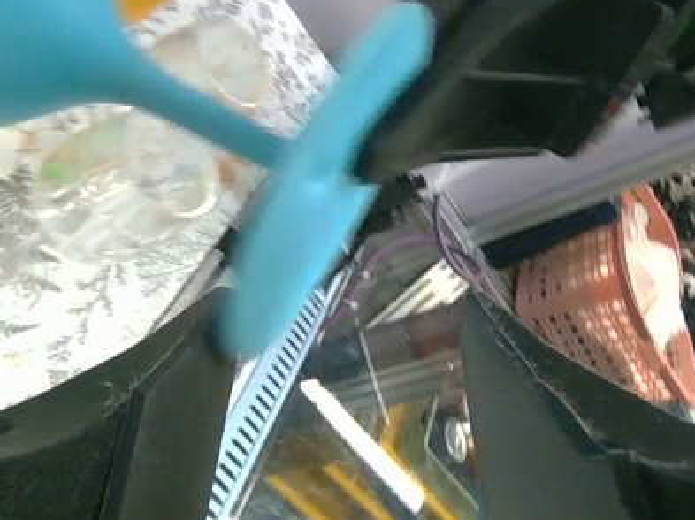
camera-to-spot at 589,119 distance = 19.4cm.
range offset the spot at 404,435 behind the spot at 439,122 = 55.0cm.
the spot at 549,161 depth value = 88.7cm.
